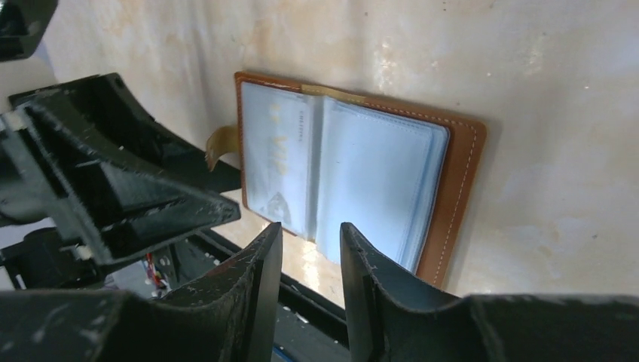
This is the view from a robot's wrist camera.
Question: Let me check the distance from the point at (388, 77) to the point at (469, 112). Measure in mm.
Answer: The distance is about 41 millimetres.

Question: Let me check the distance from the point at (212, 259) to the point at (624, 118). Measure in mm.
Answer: The distance is about 344 millimetres.

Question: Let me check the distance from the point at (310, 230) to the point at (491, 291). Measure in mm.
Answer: The distance is about 108 millimetres.

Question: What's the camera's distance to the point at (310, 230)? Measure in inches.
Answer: About 8.4 inches.

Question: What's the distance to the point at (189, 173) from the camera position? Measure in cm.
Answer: 24.1 centimetres or so.

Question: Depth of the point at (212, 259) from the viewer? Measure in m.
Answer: Approximately 0.352 metres.

